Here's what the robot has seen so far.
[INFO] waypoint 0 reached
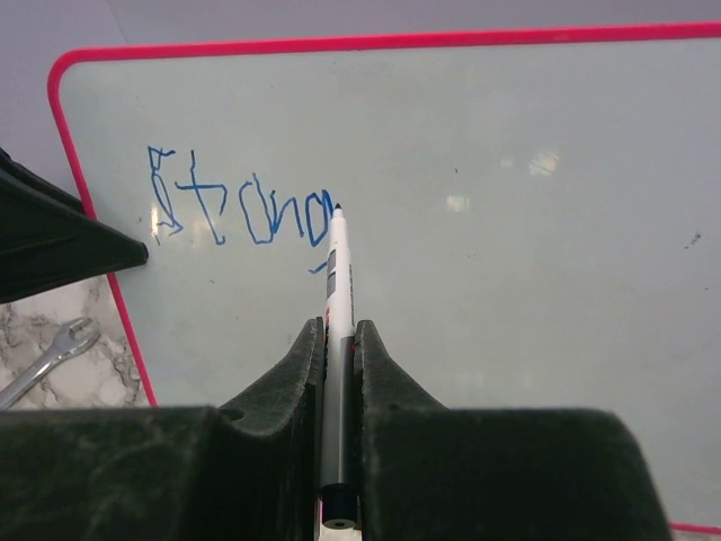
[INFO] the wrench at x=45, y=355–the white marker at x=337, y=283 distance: 0.437 m
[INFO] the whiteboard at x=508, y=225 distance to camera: 0.219 m
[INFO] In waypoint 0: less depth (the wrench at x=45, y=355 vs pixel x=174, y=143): Pixel x=174, y=143
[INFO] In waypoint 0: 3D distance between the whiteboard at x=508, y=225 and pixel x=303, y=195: 0.104 m
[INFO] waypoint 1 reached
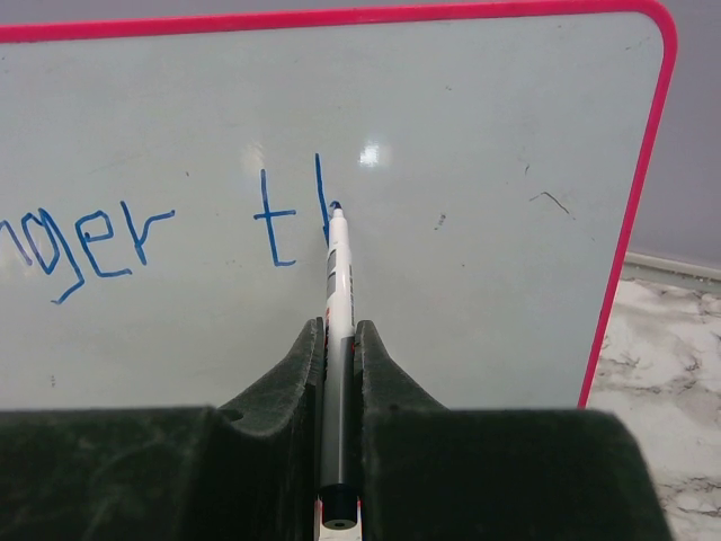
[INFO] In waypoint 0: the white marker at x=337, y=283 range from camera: 0.156 m
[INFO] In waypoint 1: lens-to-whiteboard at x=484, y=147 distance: 0.196 m
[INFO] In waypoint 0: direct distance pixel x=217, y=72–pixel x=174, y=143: 0.044 m
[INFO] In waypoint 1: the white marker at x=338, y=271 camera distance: 0.161 m
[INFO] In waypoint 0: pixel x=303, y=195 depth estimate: 0.227 m
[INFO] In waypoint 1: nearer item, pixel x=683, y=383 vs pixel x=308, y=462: Pixel x=308, y=462
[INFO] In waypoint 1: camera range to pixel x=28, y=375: 0.229 m
